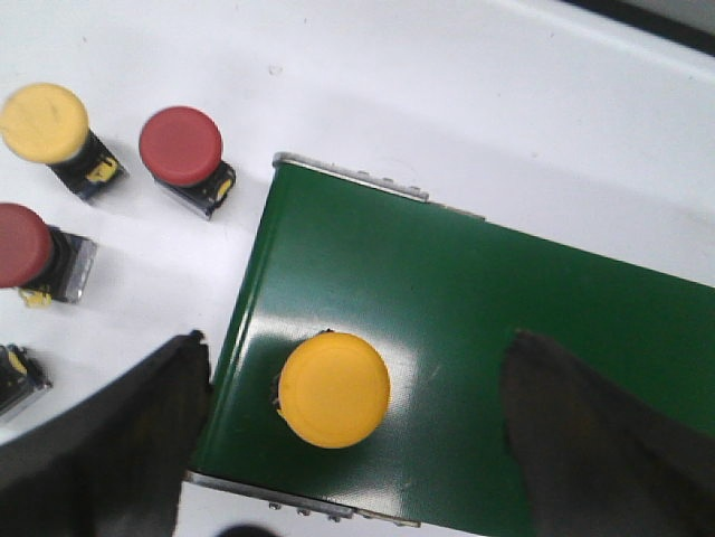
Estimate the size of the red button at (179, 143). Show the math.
Physical size ~ 3.8 cm
Opposite edges: (152, 116), (209, 173)
Size in the image = sqrt((209 - 152)**2 + (173 - 116)**2) = 81 px
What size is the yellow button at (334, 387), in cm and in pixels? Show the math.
Physical size ~ 3.7 cm
Opposite edges: (334, 332), (334, 448)
Size in the image = 448 - 332 = 116 px
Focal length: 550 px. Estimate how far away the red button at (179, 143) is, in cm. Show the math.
Depth = focal length * physical size / size in the image = 550 * 3.8 / 81 = 25.8 cm
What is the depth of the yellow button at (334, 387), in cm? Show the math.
Depth = focal length * physical size / size in the image = 550 * 3.7 / 116 = 17.5 cm
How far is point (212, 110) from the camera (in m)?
0.347
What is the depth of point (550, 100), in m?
0.387
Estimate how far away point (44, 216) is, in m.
0.319
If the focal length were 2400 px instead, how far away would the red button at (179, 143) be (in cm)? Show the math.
Depth = focal length * physical size / size in the image = 2400 * 3.8 / 81 = 112.6 cm
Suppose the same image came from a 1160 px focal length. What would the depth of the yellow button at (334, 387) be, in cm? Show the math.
Depth = focal length * physical size / size in the image = 1160 * 3.7 / 116 = 37.0 cm
